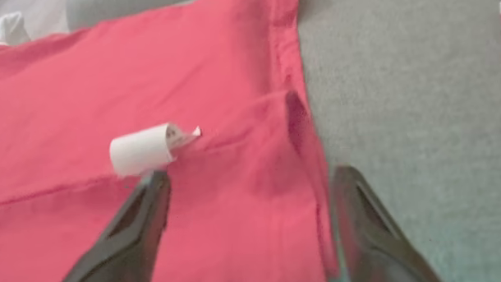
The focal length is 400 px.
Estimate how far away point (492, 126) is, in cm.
15.7
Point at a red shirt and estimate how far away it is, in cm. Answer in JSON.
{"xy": [48, 150], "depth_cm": 22.1}
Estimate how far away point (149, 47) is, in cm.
27.4
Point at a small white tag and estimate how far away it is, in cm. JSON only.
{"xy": [144, 147], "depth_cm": 15.3}
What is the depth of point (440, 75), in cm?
18.2
